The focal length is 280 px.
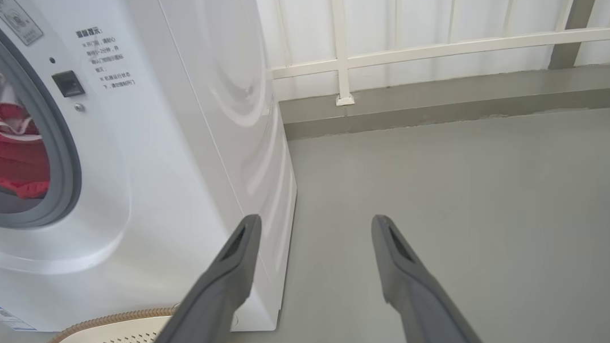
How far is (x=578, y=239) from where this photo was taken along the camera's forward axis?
0.529 meters

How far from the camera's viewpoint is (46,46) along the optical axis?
240mm

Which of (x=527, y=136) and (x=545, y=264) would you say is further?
(x=527, y=136)

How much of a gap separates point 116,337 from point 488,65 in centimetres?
145.7

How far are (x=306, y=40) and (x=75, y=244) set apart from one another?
3.257 ft

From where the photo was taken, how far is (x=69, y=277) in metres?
0.396

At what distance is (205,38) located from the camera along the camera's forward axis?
0.330m

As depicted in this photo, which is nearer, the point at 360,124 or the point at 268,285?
the point at 268,285

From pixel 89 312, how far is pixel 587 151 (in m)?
1.241

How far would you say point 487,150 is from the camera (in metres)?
0.842

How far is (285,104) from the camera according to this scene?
124.0 centimetres

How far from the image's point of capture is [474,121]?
1009 millimetres

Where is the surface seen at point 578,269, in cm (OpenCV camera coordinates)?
(50.6, 17.9, 47.5)

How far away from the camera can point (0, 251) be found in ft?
1.305

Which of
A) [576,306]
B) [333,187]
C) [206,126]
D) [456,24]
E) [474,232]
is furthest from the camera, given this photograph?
[456,24]

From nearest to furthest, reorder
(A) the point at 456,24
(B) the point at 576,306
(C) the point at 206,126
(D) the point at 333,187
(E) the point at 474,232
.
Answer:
1. (C) the point at 206,126
2. (B) the point at 576,306
3. (E) the point at 474,232
4. (D) the point at 333,187
5. (A) the point at 456,24

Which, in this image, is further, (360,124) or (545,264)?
(360,124)

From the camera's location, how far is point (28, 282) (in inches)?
16.36

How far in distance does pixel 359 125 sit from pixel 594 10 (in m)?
0.928

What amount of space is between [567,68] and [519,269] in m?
1.038

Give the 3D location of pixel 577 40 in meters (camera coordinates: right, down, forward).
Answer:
(0.948, -0.459, 0.967)

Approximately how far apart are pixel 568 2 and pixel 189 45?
1293 mm

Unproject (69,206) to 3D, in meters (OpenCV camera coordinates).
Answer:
(-0.295, 0.044, 0.343)
